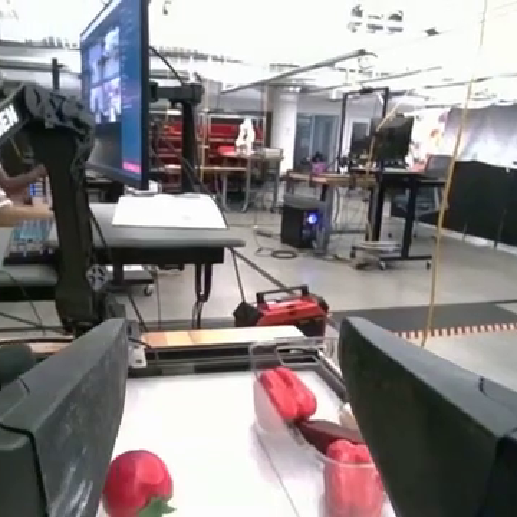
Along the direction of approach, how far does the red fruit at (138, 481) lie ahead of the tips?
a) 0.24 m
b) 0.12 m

a

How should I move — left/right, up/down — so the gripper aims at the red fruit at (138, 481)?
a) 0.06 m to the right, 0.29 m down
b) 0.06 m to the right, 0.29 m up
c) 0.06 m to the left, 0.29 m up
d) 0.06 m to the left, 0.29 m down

d

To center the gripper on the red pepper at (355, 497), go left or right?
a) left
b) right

b

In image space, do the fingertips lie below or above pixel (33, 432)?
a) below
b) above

b

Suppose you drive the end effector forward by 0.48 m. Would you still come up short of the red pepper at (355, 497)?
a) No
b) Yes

a

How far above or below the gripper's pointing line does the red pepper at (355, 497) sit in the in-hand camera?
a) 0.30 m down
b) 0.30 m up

a

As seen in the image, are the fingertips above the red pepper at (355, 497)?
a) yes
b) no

a

